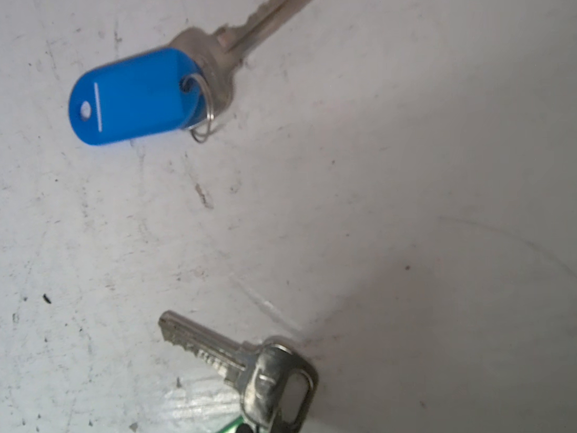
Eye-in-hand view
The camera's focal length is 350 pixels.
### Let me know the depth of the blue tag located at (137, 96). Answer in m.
0.105 m.

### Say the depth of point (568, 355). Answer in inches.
That's 3.5 in.

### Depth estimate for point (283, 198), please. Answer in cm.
About 10.2 cm from the camera.

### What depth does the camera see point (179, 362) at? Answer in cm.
Its depth is about 11.2 cm.

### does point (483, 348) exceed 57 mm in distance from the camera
Yes

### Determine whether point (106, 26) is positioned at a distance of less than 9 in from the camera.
Yes

